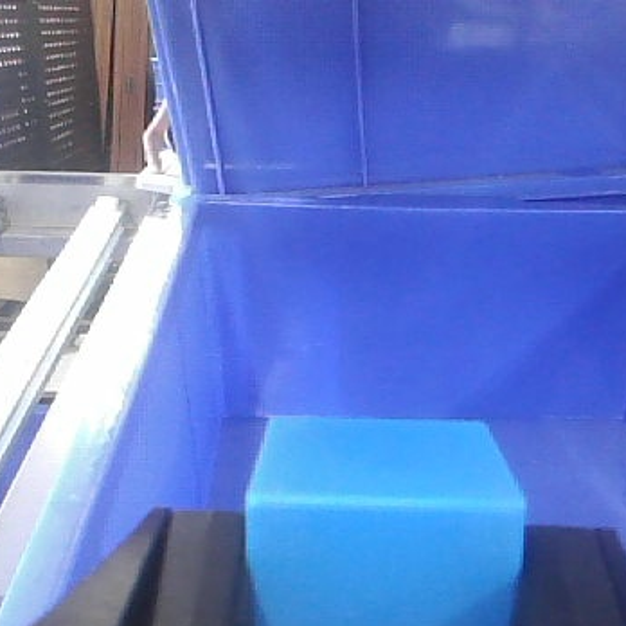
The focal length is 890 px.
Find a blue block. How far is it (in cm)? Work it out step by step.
Location: (387, 522)
Opposite edges: (254, 577), (513, 583)
Size in the image = sqrt((513 - 254)^2 + (583 - 577)^2) = 259 px
Physical size ≈ 3.2 cm
Depth = focal length * physical size / size in the image = 890 * 3.2 / 259 = 11.0 cm
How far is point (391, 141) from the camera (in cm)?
59.8
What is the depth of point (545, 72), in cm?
57.8
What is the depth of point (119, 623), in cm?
8.8
